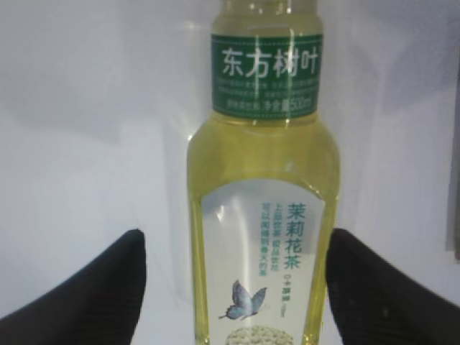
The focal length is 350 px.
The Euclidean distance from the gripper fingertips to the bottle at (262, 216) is 15 millimeters.
